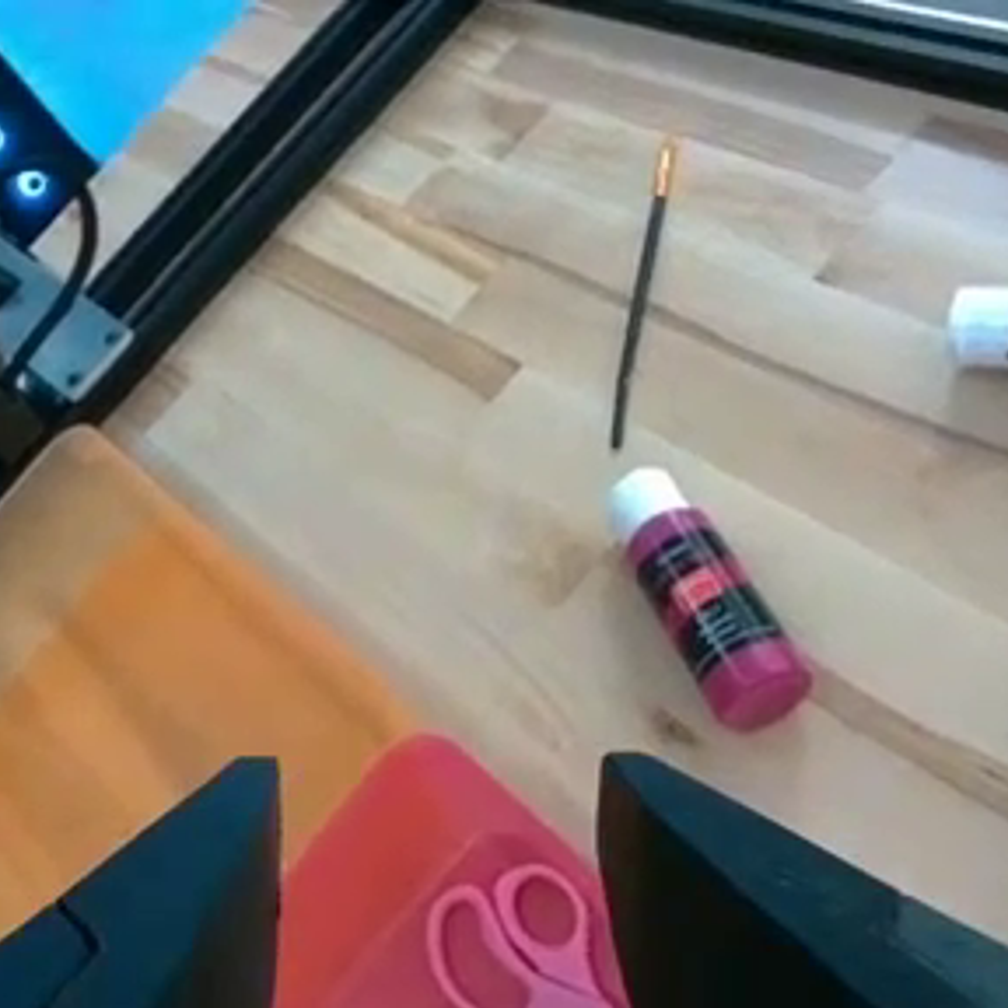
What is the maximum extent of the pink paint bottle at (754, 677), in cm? approximately 10 cm
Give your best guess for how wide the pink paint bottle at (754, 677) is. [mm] approximately 31 mm
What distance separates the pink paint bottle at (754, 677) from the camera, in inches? approximately 14 in
